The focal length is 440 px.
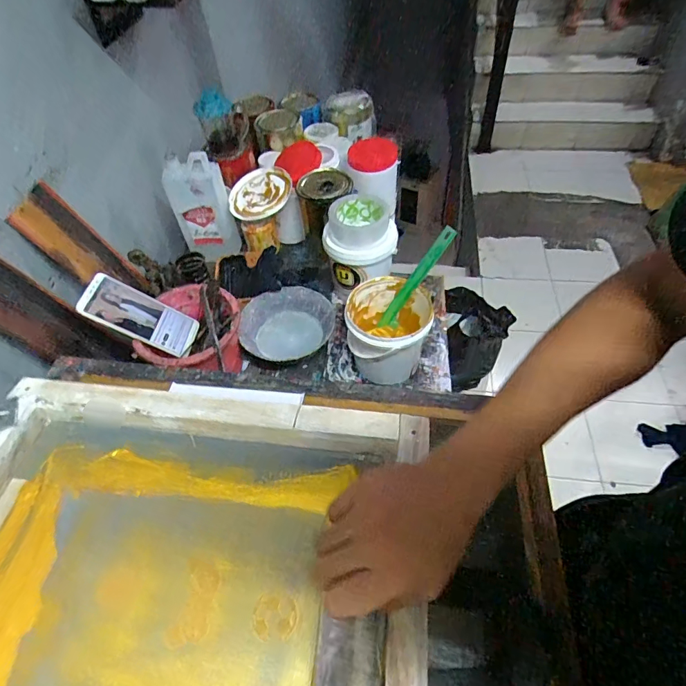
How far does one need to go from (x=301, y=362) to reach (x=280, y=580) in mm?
373

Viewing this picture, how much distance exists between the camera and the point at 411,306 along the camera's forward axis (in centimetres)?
67.9

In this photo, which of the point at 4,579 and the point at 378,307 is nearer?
the point at 4,579

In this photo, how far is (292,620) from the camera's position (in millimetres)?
372

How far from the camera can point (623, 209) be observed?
2086 mm

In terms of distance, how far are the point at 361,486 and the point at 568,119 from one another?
2.552 m

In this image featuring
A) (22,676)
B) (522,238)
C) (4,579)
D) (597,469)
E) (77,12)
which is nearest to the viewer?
(22,676)

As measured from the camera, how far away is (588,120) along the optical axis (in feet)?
7.348

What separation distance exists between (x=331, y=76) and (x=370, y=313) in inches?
23.76

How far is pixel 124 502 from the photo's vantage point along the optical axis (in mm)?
438

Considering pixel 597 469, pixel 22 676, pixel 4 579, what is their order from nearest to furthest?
pixel 22 676, pixel 4 579, pixel 597 469

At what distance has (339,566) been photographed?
290 mm

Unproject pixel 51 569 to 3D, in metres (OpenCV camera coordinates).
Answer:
(-0.269, 0.209, 0.402)

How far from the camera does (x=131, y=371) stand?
54.2cm

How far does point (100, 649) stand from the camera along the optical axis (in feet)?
1.185

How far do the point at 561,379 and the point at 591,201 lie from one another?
85.44 inches

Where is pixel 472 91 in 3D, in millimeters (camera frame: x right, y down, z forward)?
(665, -1289, 2235)

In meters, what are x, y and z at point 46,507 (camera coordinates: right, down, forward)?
(-0.297, 0.165, 0.437)

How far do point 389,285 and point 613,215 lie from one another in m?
2.034

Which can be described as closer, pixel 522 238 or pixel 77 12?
pixel 77 12

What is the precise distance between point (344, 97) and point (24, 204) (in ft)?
2.295

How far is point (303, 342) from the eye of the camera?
2.480 ft
